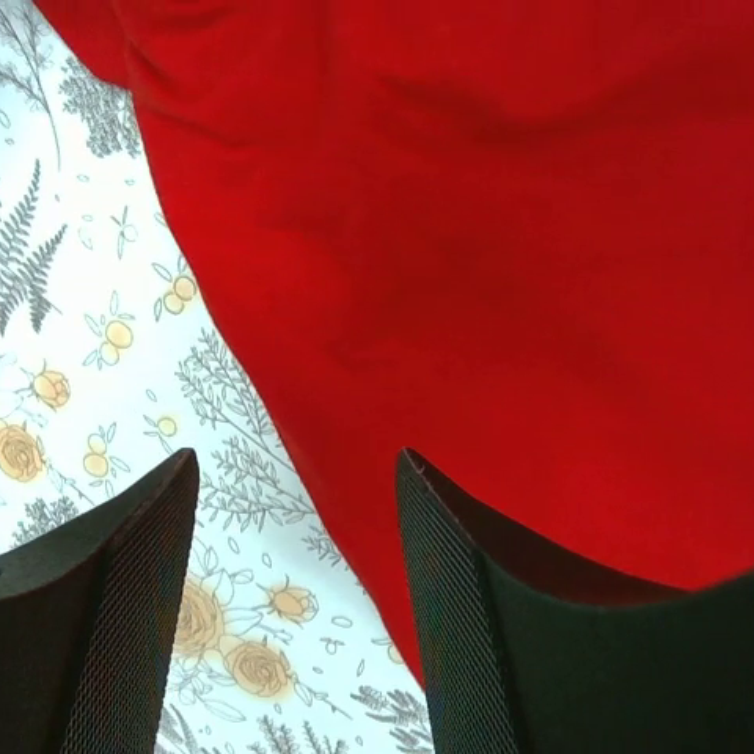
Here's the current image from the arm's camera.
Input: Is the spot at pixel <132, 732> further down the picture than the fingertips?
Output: Yes.
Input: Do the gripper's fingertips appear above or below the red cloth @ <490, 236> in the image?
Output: The gripper's fingertips appear below the red cloth @ <490, 236> in the image.
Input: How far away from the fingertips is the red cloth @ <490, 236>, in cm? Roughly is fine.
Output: Distance from the claw tips to the red cloth @ <490, 236> is estimated at 10 cm.
